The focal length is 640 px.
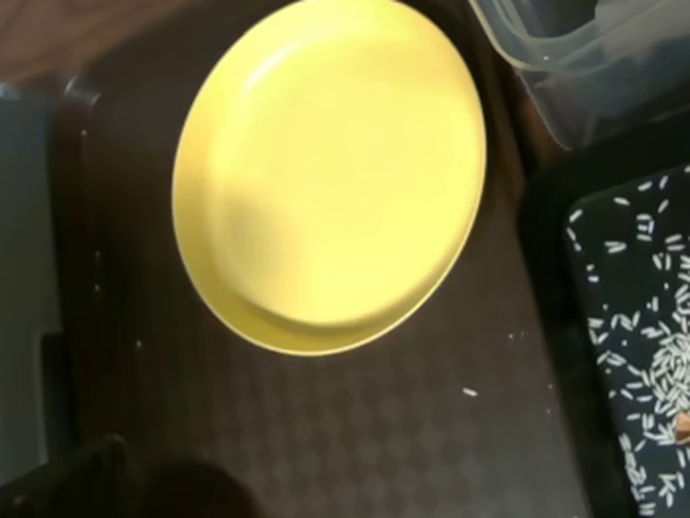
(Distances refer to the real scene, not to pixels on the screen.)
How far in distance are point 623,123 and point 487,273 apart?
0.090 m

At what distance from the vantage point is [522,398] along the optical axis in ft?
0.910

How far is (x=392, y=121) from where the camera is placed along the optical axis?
323 mm

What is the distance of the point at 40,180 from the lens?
1.476ft

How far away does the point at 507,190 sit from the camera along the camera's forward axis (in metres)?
0.291

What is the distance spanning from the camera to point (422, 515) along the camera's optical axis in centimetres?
29.8

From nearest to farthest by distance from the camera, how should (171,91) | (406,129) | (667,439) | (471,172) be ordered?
(667,439) < (471,172) < (406,129) < (171,91)

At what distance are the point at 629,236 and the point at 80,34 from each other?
1.292ft

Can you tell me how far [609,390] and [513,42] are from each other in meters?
0.152

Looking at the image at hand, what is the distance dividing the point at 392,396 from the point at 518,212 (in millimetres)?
108

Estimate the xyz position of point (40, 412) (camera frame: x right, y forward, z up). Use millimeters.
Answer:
(-180, 416, -92)

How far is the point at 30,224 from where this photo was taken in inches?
17.31

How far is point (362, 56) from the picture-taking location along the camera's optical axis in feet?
1.105

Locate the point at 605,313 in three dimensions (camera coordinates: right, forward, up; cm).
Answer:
(11.3, 26.3, -2.3)

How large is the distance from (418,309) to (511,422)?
69mm

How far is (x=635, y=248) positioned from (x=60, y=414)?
356 millimetres

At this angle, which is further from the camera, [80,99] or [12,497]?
[80,99]

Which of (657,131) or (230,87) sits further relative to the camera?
(230,87)

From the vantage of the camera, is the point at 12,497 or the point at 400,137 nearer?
the point at 12,497

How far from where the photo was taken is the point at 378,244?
0.321m

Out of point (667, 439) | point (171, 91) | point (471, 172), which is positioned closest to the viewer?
point (667, 439)

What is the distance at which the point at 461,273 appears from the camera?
29.9cm

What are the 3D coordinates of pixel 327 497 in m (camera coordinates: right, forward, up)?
(-0.008, 0.326, -0.119)
